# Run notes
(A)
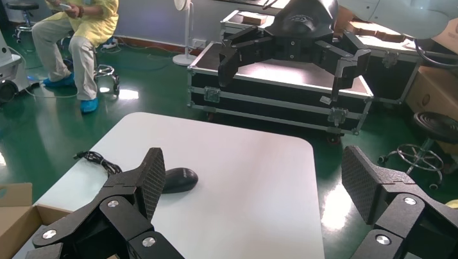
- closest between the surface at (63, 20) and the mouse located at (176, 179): the mouse located at (176, 179)
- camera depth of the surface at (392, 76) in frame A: 8 feet
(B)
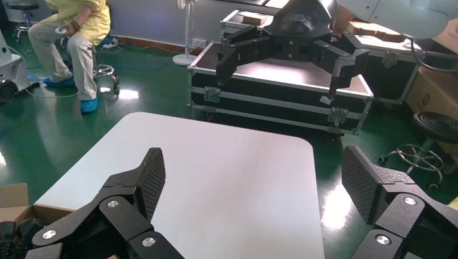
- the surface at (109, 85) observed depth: 9 feet
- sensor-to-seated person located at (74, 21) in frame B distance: 7 feet
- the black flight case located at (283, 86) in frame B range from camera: 6 feet
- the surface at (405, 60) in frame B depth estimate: 8 feet
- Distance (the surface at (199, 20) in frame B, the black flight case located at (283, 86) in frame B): 6 feet
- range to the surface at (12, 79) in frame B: 7 feet
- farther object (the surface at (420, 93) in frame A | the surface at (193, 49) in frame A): the surface at (193, 49) in frame A
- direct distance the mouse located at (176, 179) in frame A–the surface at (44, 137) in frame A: 6 feet
